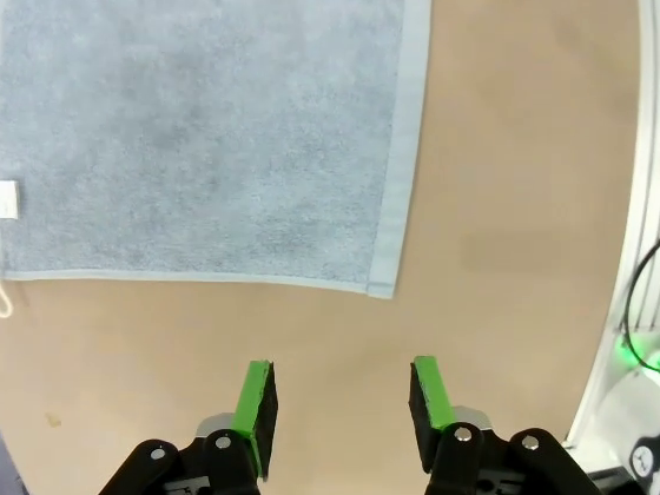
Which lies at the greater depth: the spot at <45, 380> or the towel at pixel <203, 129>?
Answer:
spot at <45, 380>
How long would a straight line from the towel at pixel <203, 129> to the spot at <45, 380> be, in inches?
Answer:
11.0
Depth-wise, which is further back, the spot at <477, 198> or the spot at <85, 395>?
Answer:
spot at <85, 395>
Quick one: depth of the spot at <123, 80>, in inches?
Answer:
10.1
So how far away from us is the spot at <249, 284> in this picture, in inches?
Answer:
11.5
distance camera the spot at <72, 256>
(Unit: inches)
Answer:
11.5
